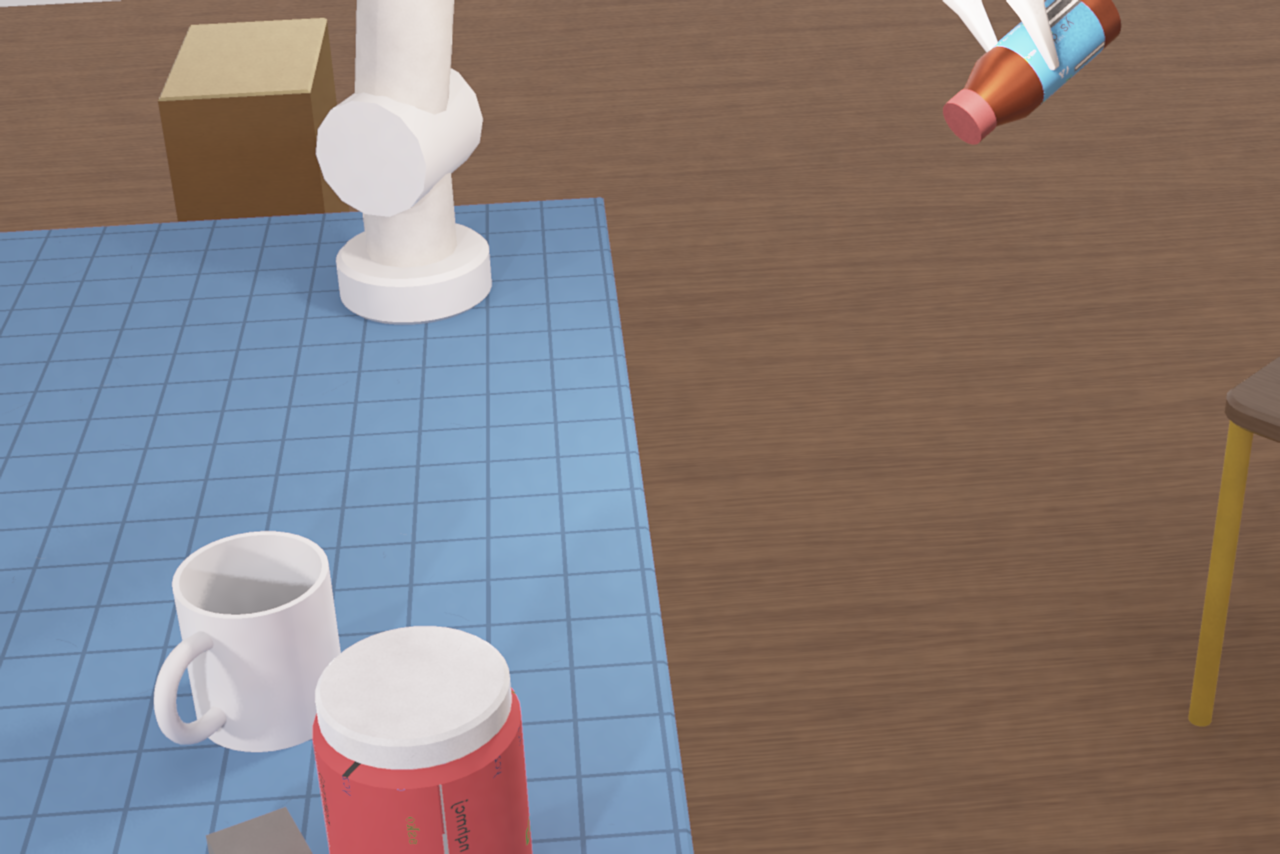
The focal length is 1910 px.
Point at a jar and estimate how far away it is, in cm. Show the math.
Pixel: (421, 747)
Endpoints: (315, 752), (522, 736)
Size in pixels = √((522 − 315)² + (752 − 736)²) = 208 px
Real size ≈ 8.2 cm
Depth = focal length × real size ÷ size in pixels = 1910 × 8.2 ÷ 208 = 75.3 cm
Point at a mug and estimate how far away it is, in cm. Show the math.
Pixel: (254, 652)
Endpoints: (235, 749), (270, 532)
Size in pixels = √((270 − 235)² + (749 − 532)²) = 220 px
Real size ≈ 10.8 cm
Depth = focal length × real size ÷ size in pixels = 1910 × 10.8 ÷ 220 = 93.8 cm
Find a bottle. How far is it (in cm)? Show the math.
Pixel: (1026, 70)
Endpoints: (1006, 36), (1054, 91)
Size in pixels = √((1054 − 1006)² + (91 − 36)²) = 73 px
Real size ≈ 4.3 cm
Depth = focal length × real size ÷ size in pixels = 1910 × 4.3 ÷ 73 = 112.5 cm
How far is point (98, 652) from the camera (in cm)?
100.3
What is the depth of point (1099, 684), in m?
2.46
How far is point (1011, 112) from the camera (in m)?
1.11
